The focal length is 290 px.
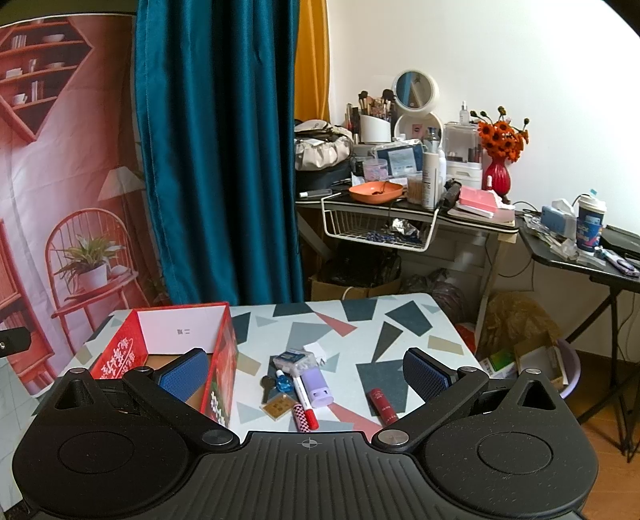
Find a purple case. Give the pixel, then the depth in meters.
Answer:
(316, 388), 0.532 meters

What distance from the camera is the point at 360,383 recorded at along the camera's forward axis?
564 millimetres

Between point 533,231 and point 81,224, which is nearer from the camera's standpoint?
point 533,231

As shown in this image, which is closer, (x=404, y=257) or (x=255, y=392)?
(x=255, y=392)

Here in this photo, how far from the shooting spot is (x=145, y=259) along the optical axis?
4.271ft

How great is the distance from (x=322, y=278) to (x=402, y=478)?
1.25 meters

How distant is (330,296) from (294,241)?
0.35m

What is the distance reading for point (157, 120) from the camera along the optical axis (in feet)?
1.97

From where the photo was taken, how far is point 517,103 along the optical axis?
104.5cm

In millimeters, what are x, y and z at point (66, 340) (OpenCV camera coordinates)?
(-1013, 257, 948)

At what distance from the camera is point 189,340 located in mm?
637

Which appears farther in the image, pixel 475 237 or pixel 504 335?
pixel 475 237

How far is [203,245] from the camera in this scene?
784 mm

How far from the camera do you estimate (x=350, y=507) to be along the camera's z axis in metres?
0.04

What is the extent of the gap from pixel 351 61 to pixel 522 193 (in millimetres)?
1171

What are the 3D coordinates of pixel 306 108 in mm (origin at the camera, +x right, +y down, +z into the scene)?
(5, -864, 1337)

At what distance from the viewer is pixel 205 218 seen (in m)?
0.74

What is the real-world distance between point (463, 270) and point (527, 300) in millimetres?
359

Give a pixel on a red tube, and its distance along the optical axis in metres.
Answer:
(383, 405), 0.481 metres
